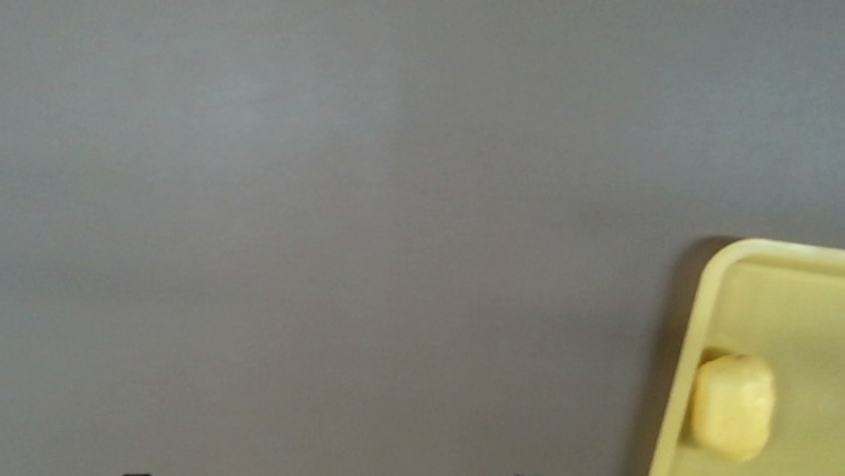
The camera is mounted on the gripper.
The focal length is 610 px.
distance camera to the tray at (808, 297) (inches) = 19
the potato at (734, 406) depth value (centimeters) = 47
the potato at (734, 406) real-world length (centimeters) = 8
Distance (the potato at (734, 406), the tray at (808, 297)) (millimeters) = 108
